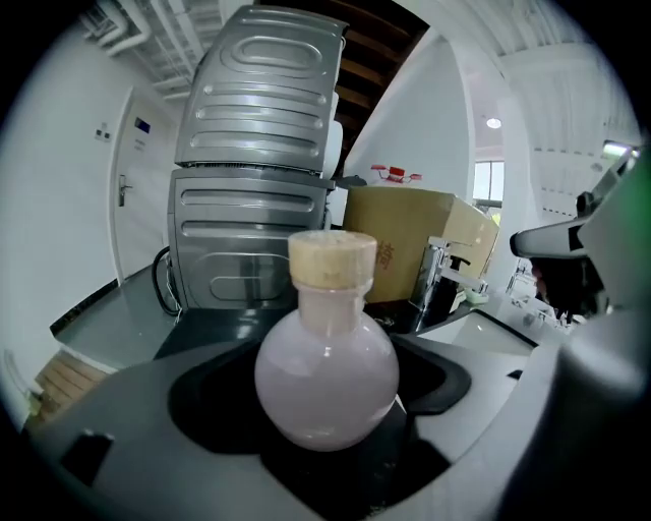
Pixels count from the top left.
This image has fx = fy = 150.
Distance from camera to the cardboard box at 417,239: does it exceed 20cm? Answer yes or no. Yes.
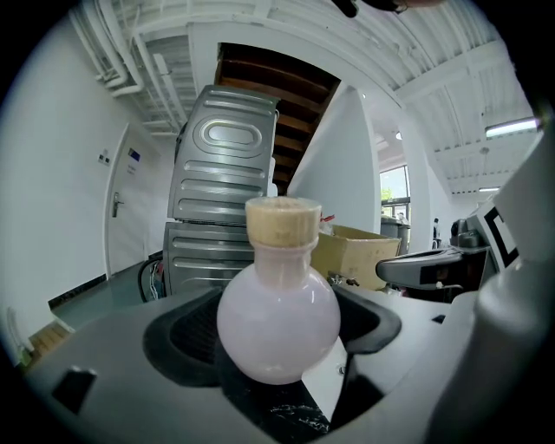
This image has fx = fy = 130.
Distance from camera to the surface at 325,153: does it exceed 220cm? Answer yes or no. No.
